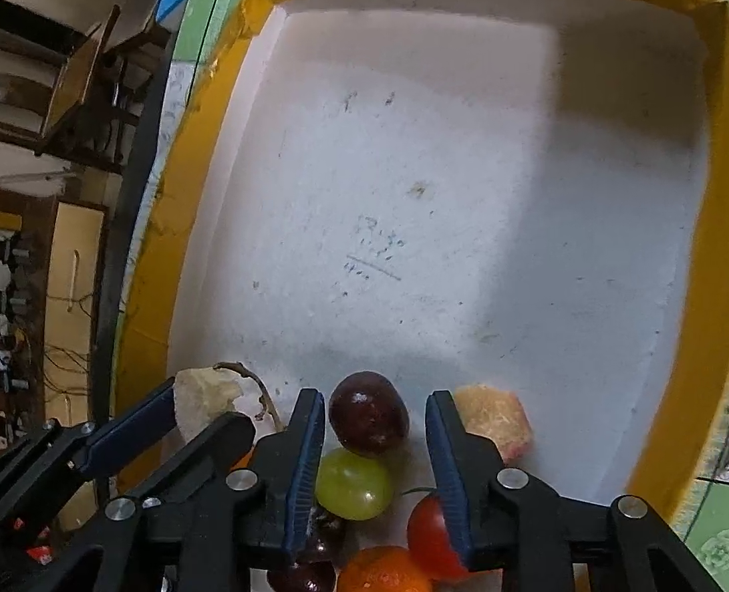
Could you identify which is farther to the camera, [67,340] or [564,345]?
[67,340]

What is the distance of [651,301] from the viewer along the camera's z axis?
108 millimetres

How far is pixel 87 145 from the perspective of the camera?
1201 mm

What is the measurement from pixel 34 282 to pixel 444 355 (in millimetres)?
1695

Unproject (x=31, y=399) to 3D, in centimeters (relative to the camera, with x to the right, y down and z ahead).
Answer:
(-132.9, 41.0, 120.0)

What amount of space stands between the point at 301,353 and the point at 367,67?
0.117 meters

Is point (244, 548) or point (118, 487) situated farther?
point (118, 487)

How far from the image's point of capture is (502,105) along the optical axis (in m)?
0.128

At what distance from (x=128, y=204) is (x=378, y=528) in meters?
0.232

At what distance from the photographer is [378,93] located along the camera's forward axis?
146mm

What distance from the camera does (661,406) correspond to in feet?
0.299

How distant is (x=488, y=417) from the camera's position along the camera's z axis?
11.4 centimetres

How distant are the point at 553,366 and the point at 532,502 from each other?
60 mm

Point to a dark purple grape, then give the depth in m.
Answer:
(367, 421), 0.122 m

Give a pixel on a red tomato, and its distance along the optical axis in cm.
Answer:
(429, 538), 11.2 cm

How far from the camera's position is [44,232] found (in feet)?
3.971

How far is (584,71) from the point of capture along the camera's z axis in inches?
4.55

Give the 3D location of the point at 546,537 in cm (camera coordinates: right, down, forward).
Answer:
(3.3, 4.4, 6.0)

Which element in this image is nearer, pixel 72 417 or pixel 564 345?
pixel 564 345
